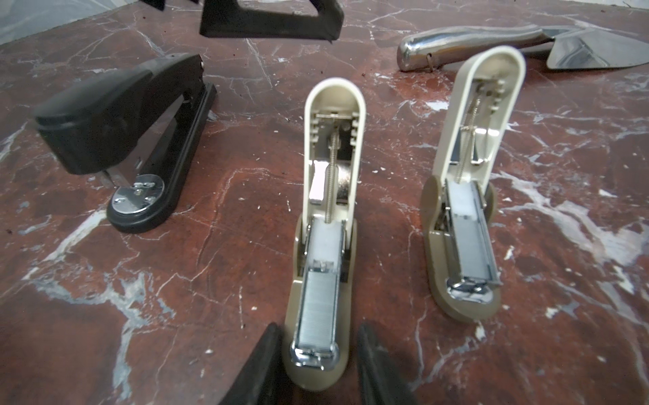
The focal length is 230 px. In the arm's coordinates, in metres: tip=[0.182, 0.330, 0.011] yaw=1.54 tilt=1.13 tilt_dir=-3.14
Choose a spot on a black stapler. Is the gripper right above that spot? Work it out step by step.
Black stapler: pixel (119, 133)
Going straight down, the gripper lands at: (313, 334)
Error right in the picture ≈ -0.089 m
Error up in the picture ≈ 0.074 m
Picture right, in the arm's axes = (cos(yaw), sin(yaw)) = (cos(1.54), sin(1.54)) = (0.031, 1.000)
Picture up, in the arm's axes = (-sin(yaw), cos(yaw)) = (-1.000, 0.031)
Move = error right × picture right + error up × picture up = -0.089 × (0.031, 1.000) + 0.074 × (-1.000, 0.031) = (-0.077, -0.087) m
Target = tip + move = (0.182, 0.330) + (-0.077, -0.087) = (0.105, 0.243) m
Distance to move = √((-0.077)² + (-0.087)²) = 0.116 m
Lined up (within 0.02 m)? 0.116 ≥ 0.02, so no
